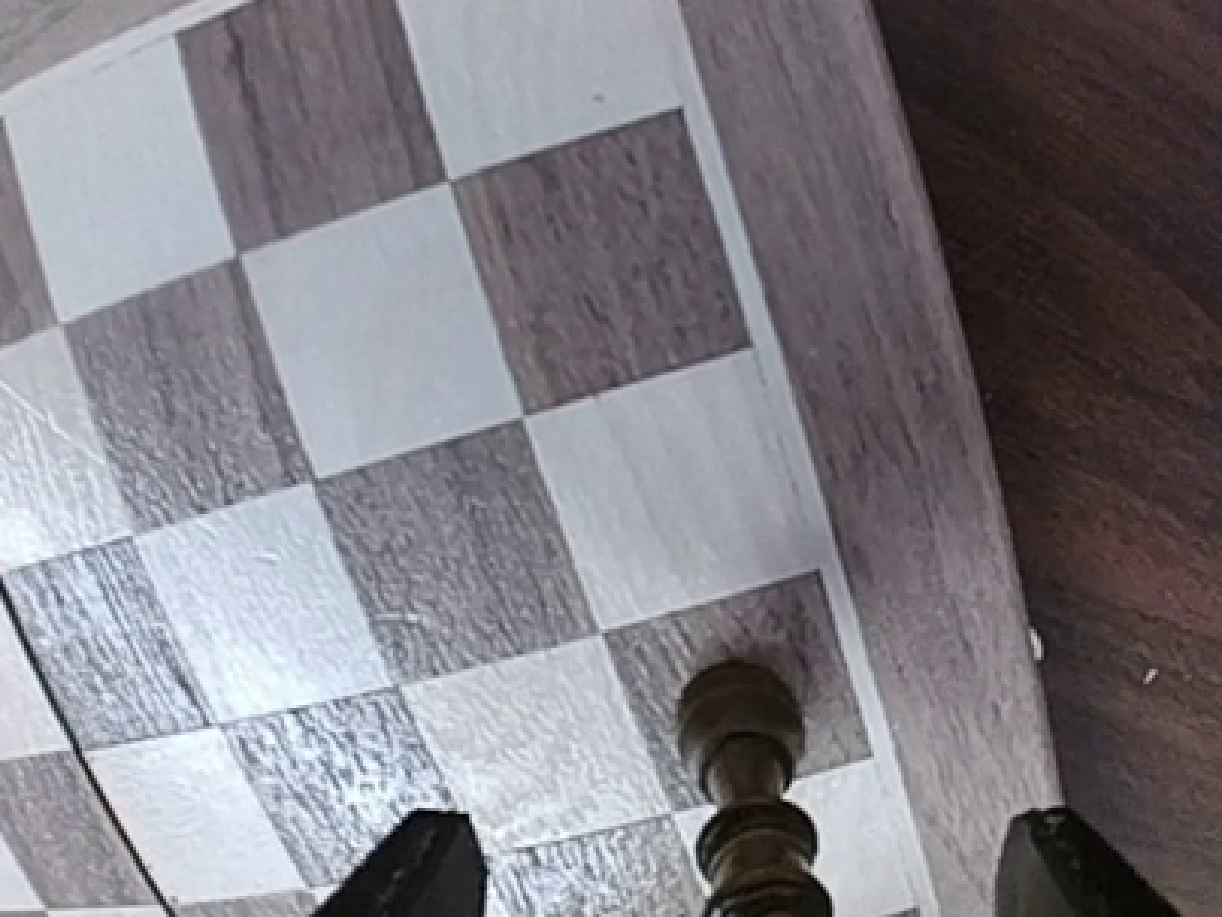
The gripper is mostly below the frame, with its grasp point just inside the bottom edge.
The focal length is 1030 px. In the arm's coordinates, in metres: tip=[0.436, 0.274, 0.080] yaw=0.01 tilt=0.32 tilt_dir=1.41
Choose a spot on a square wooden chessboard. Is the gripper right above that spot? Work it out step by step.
Square wooden chessboard: at (355, 322)
Spot straight below the gripper: (739, 872)
Gap right in the picture ~ -0.045 m
Gap up in the picture ~ 0.052 m
Picture right, in the arm's axes = (cos(yaw), sin(yaw)) = (cos(0.01), sin(0.01)) = (1.000, 0.010)
Picture up, in the arm's axes = (-sin(yaw), cos(yaw)) = (-0.010, 1.000)
Move = gap right * picture right + gap up * picture up = -0.045 * (1.000, 0.010) + 0.052 * (-0.010, 1.000) = (-0.046, 0.052) m
Target = tip + move = (0.436, 0.274) + (-0.046, 0.052) = (0.390, 0.326) m
Distance to move = sqrt((-0.046)**2 + 0.052**2) = 0.069 m
Lined up (within 0.02 m)? 0.069 >= 0.02, so no
